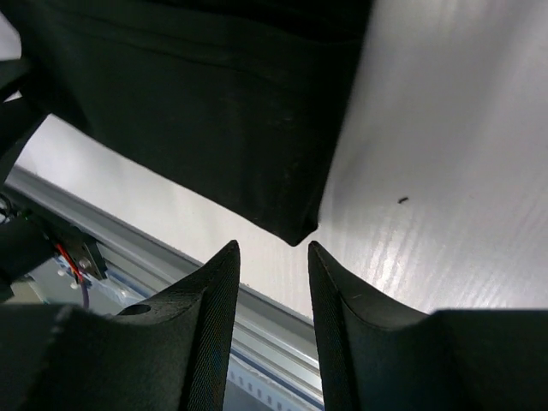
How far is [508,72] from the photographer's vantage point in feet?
0.313

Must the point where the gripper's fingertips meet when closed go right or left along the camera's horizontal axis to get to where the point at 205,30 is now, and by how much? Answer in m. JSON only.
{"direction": "left", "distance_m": 0.025}

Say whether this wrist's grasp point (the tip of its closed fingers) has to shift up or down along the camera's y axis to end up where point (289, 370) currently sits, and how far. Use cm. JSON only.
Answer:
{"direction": "down", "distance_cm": 12.2}

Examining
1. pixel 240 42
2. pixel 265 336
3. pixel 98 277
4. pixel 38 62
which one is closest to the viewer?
pixel 240 42

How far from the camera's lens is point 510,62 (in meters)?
0.094

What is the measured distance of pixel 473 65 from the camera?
0.325 ft

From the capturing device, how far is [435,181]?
0.124 meters

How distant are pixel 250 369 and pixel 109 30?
29.1 cm

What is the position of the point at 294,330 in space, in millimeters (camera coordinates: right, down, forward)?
(16, 92, 240)

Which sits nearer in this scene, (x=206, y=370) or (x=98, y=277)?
(x=206, y=370)

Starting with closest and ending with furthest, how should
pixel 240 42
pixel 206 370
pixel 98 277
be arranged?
1. pixel 206 370
2. pixel 240 42
3. pixel 98 277

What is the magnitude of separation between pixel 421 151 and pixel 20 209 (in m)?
0.457

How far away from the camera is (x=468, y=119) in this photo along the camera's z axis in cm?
10.7

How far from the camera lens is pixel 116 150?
218 millimetres

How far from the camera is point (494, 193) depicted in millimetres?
115

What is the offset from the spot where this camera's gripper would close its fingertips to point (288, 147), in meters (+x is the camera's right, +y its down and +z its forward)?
(0.008, -0.041, -0.004)

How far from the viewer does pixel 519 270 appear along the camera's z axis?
125 mm

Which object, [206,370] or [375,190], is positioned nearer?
[206,370]

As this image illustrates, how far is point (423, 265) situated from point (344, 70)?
0.091m

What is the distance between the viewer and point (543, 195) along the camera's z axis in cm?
10.7

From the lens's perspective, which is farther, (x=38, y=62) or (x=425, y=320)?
(x=38, y=62)

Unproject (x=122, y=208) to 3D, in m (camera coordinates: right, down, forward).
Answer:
(-0.126, 0.005, 0.281)

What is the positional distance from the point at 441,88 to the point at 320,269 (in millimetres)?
71

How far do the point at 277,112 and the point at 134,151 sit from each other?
4.53 inches

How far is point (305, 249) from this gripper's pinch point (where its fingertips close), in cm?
4.1

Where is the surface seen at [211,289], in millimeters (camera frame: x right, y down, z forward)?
(-17, 24, 91)

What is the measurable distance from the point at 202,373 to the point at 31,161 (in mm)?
358
